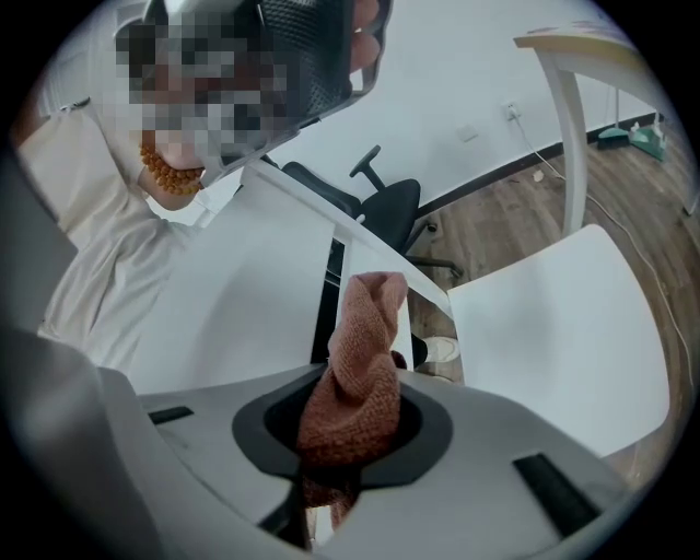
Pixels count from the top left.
What depth would a depth sensor at the camera report for pixel <251, 328>? Answer: ~9.3 cm
When you look at this photo, can you tell me which of the two, pixel <442, 217> or pixel <254, 257>, is positioned farther away from the camera that took it? Answer: pixel <442, 217>
Need depth of pixel <497, 326> from the camera. Answer: ~26.1 cm
What's the z-distance of pixel <256, 201> from the camera? Answer: ~12.8 cm
How far off is pixel <461, 249> from whoever took this picture? Answer: ~83.0 cm
Estimate the true distance between pixel <442, 217> and pixel <497, 326>. Answer: ~98.8 cm
